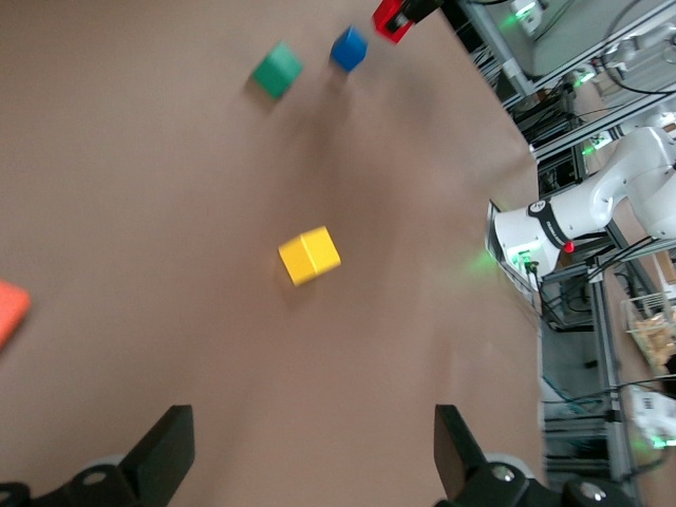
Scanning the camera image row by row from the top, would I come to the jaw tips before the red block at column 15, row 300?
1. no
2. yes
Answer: 1
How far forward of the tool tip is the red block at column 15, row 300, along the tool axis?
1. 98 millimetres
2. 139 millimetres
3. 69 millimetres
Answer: 2
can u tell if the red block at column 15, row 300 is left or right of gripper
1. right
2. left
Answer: 2
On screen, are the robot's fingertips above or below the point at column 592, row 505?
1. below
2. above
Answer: 2
